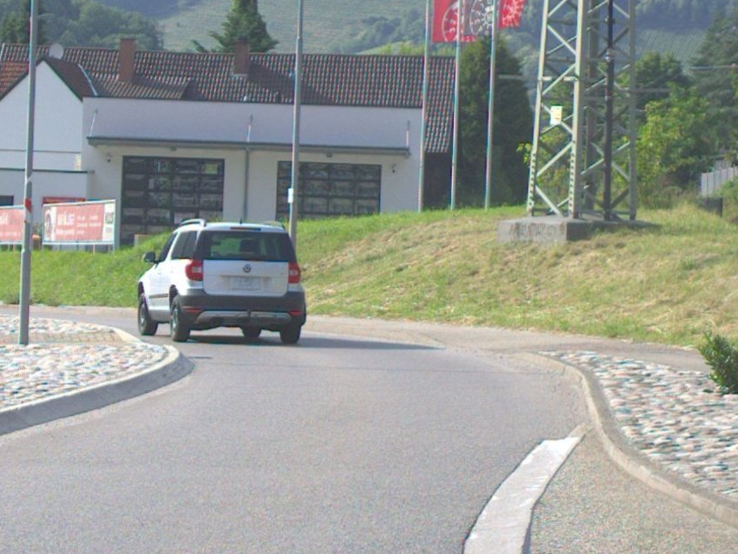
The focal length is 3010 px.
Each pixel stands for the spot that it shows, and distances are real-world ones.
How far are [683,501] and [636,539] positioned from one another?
2.24m

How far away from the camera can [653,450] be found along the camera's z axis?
19.4 metres

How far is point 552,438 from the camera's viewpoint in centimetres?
2181

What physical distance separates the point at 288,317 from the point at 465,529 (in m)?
24.9

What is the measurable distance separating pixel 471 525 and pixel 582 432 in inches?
293

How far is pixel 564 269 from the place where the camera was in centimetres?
4807

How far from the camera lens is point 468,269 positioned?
165 feet

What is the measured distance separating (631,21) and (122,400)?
2717cm

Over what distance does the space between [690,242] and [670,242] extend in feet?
3.67

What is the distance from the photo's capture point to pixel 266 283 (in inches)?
1575

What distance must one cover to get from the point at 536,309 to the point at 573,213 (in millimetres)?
4947

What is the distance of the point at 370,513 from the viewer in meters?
16.1

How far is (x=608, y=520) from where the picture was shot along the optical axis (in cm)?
1563

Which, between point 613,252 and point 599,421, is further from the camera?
point 613,252

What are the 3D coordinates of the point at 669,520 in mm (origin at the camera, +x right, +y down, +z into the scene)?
(1560, 1254, 15714)

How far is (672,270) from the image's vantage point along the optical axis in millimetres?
44386

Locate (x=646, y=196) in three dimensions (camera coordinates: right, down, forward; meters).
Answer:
(5.11, -1.47, 55.83)

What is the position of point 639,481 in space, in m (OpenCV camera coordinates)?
(1.62, 1.22, 18.16)

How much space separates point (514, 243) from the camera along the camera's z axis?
50.9 metres
